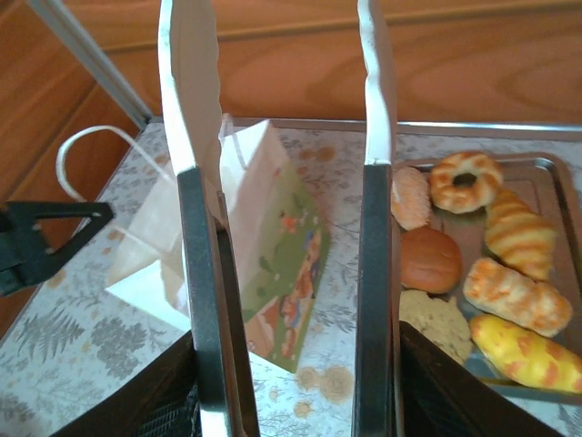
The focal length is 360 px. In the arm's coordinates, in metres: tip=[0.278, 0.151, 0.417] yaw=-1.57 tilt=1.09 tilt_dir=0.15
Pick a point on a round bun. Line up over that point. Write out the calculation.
Round bun: at (431, 264)
Spot straight below the gripper: (394, 433)
Error right in the image ≈ 0.080 m
Error up in the image ≈ 0.185 m
Image right, in the arm's axes = (cos(yaw), sin(yaw)) = (cos(-1.57), sin(-1.57)) = (0.001, -1.000)
Image up, in the arm's axes = (-sin(yaw), cos(yaw)) = (1.000, 0.001)
Move = error right · image right + error up · image up = 0.080 · (0.001, -1.000) + 0.185 · (1.000, 0.001) = (0.185, -0.080) m
Goal = tip + move = (0.278, 0.151) + (0.185, -0.080) = (0.463, 0.071) m
Length of the move = √(0.185² + (-0.080)²) = 0.202 m
Lined up before the move (within 0.02 m)? 0.202 ≥ 0.02, so no
